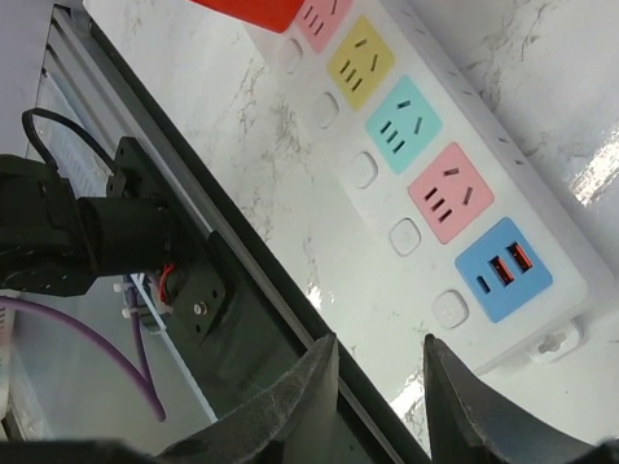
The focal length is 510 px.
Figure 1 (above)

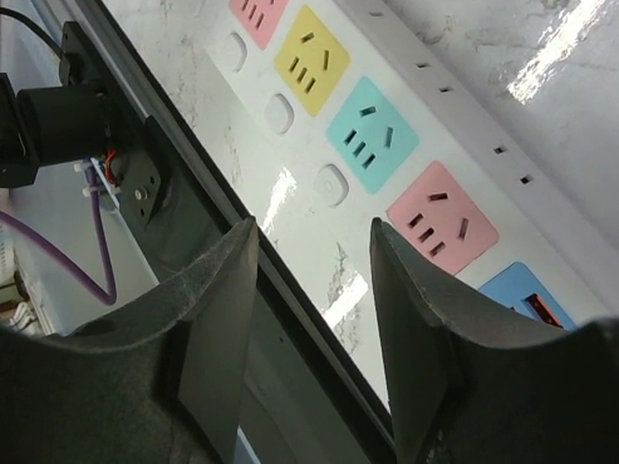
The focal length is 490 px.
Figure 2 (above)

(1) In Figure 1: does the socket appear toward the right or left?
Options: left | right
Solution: right
